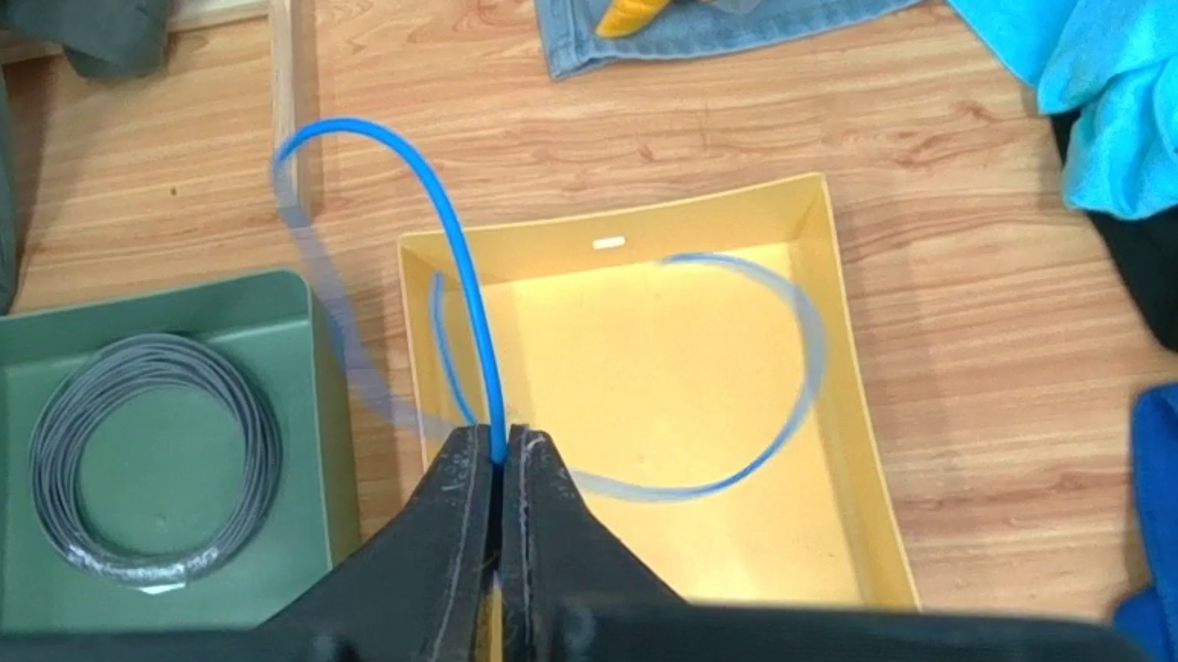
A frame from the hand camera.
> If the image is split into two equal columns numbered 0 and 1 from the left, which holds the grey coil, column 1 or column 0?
column 0
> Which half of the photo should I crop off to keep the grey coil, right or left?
right
